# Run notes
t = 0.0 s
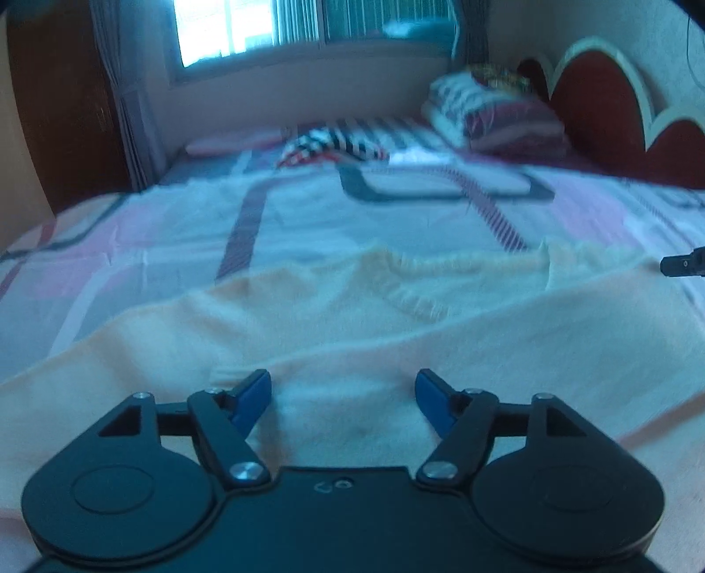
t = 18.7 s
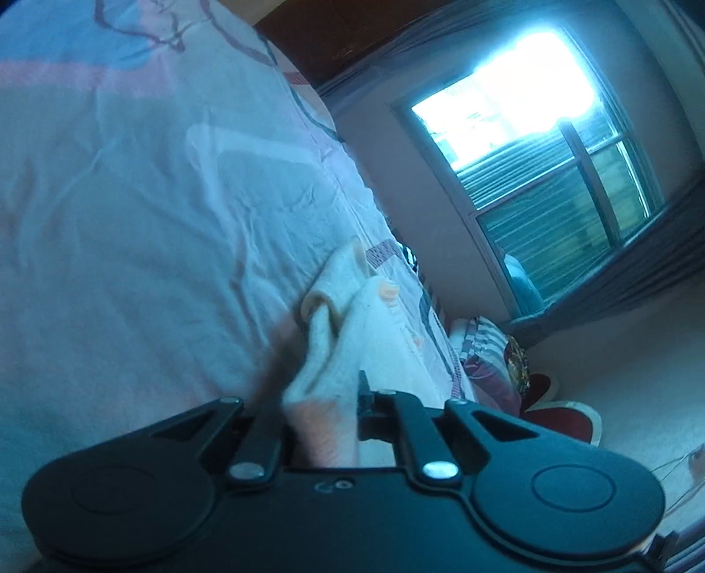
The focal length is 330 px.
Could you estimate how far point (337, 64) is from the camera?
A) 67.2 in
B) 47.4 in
A
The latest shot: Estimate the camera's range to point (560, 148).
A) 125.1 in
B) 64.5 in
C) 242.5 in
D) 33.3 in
B
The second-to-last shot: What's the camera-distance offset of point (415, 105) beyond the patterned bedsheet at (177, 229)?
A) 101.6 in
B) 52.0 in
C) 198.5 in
B
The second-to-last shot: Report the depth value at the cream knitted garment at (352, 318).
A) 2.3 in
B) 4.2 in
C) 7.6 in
C
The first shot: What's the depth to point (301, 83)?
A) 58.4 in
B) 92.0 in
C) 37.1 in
A
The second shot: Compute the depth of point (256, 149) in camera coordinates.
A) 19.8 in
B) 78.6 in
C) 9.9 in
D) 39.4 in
C
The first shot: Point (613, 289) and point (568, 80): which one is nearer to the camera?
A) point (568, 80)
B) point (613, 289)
B
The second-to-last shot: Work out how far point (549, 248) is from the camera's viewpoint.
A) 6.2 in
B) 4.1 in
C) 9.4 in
C
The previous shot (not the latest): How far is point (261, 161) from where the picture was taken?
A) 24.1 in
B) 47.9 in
B
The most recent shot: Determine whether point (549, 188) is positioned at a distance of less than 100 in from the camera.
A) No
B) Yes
B
